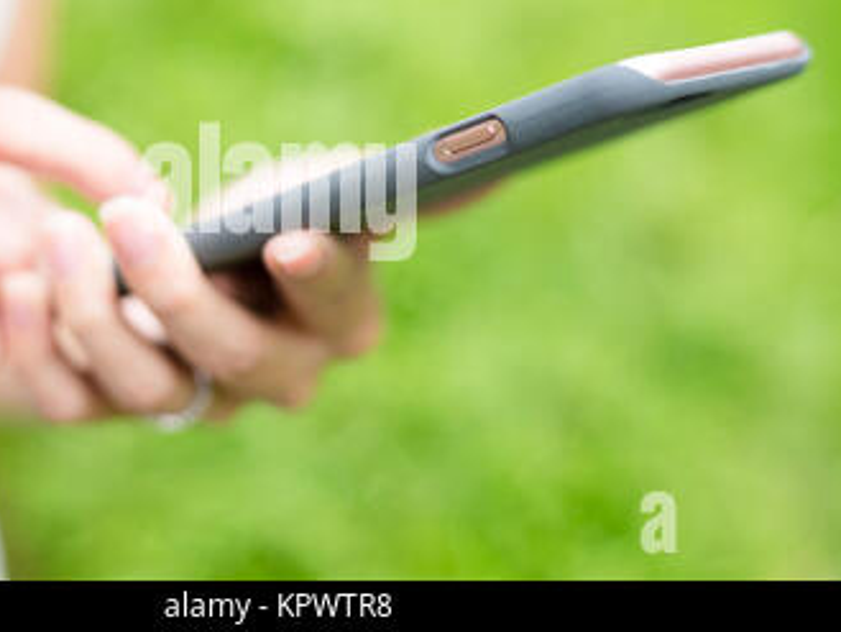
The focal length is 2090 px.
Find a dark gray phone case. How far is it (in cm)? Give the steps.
Position in the image: (517, 149)
Edge pixels: (190, 241), (803, 47)
Span in the image = √((803 - 190)² + (241 - 47)²) = 643 px
Actual span ≈ 12.5 cm
Depth = focal length · actual span / span in the image = 2090 · 12.5 / 643 = 40.6 cm
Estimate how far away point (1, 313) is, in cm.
49.7
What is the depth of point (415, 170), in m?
0.410
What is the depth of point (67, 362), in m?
0.514
